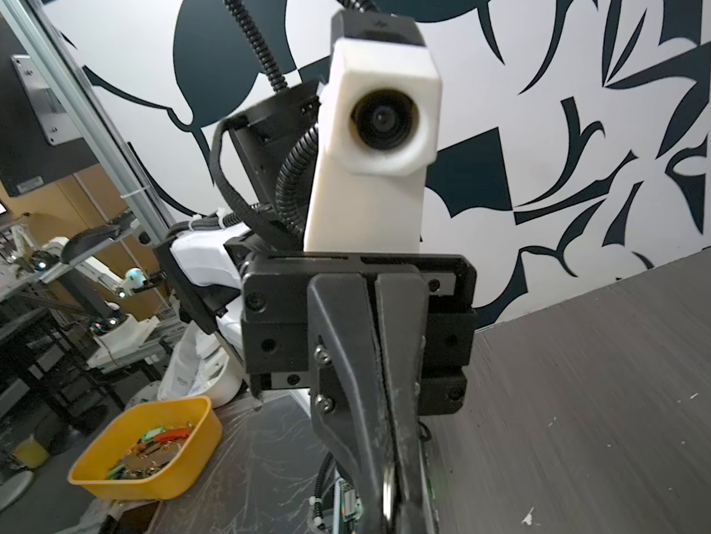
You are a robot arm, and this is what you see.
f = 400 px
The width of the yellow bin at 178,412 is 254 mm.
